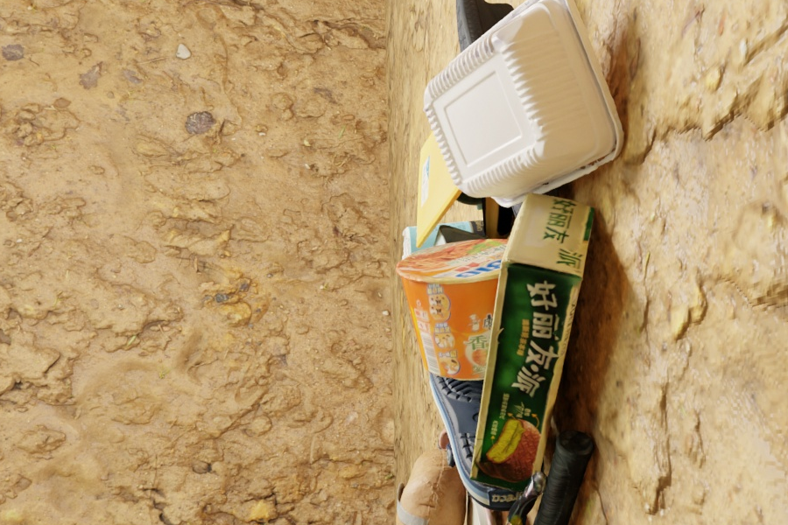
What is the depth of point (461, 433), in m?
0.80
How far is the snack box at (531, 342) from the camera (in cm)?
68.2
